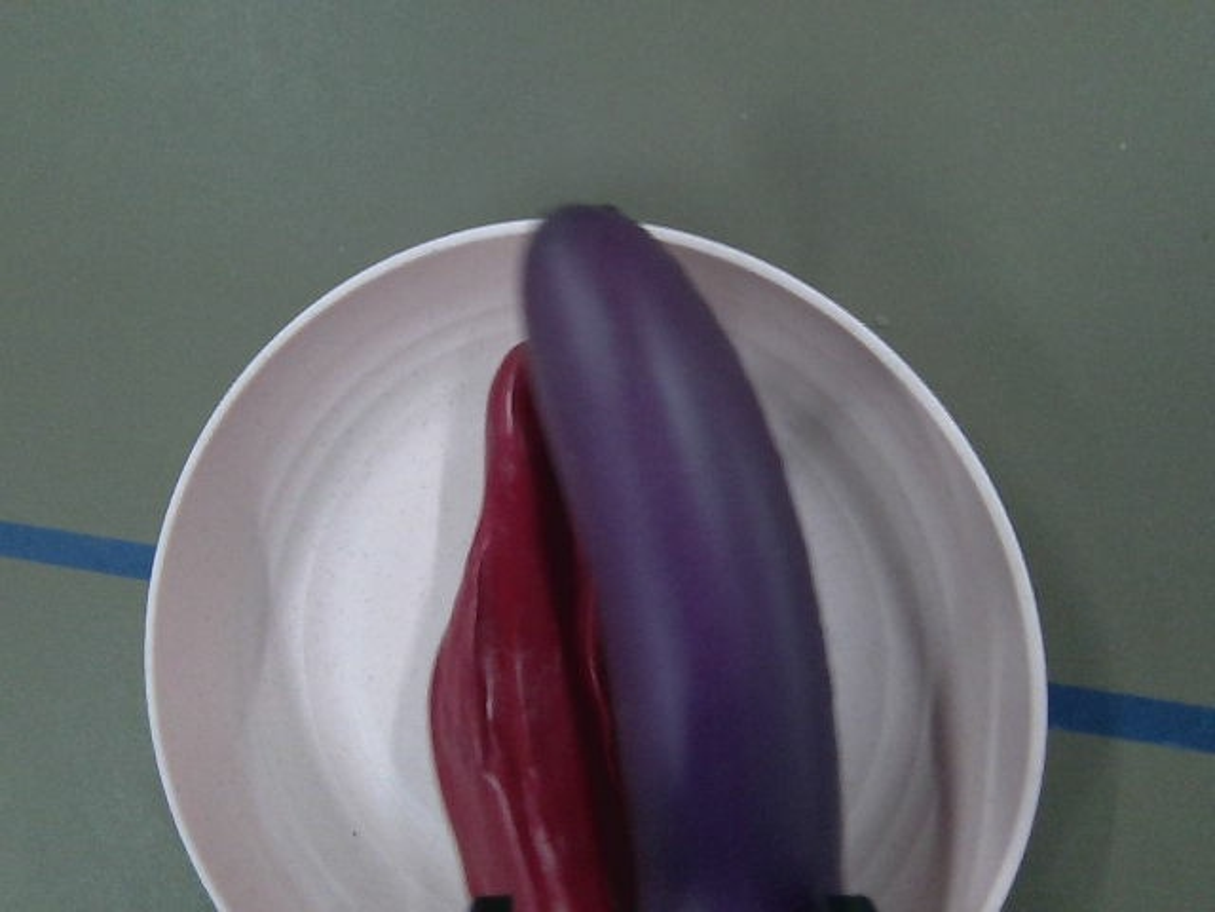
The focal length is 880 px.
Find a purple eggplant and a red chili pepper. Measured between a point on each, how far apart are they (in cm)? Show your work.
Purple eggplant: at (655, 432), depth ≈ 17.1 cm
Red chili pepper: at (521, 713), depth ≈ 18.6 cm
Offset across the image ≈ 6.5 cm
Depth offset = 18.6 - 17.1 = 1.5 cm
Distance = sqrt(offset across the image^2 + depth offset^2) = sqrt(6.5^2 + 1.5^2) = 6.7 cm
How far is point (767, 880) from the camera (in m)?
0.16
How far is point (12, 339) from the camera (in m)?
0.25
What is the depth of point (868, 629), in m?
0.20
